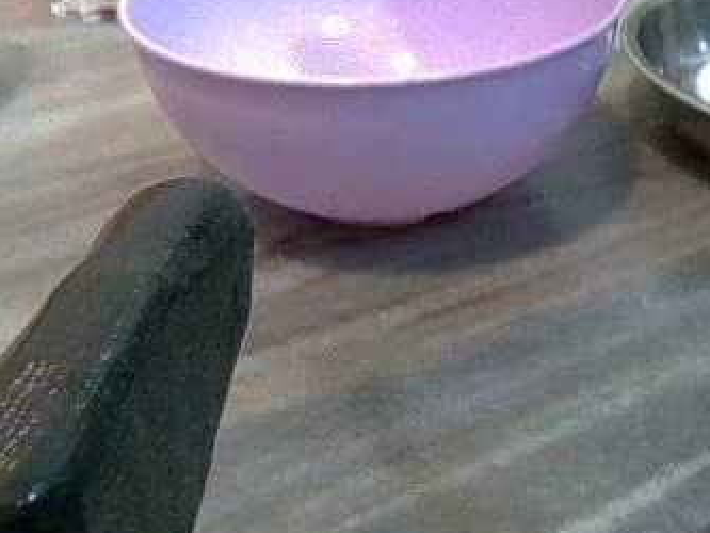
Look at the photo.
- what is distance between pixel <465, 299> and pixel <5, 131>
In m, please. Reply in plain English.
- The vector from pixel <465, 299> to pixel <5, 131> has a length of 0.186 m.
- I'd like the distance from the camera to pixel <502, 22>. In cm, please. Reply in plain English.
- Pixel <502, 22> sits 27.6 cm from the camera.
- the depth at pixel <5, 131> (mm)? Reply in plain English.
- In camera coordinates, pixel <5, 131> has a depth of 312 mm.
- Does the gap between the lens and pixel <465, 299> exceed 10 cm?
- yes
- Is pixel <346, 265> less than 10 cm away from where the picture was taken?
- no
